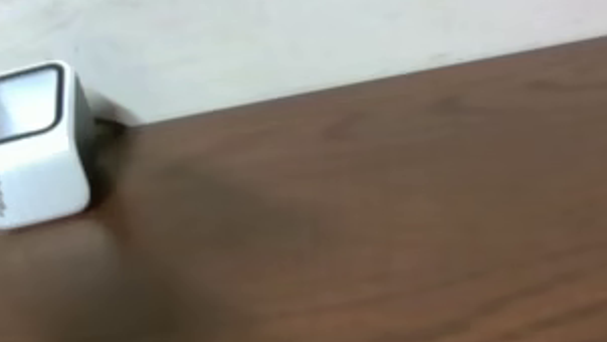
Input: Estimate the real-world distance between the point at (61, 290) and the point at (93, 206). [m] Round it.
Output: approximately 0.10 m
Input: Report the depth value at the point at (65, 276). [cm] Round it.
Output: approximately 42 cm
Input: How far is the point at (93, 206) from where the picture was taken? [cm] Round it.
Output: approximately 50 cm
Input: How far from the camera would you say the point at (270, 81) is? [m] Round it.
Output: approximately 0.60 m
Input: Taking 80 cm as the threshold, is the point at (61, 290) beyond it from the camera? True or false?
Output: false
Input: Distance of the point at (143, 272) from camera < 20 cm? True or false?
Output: false
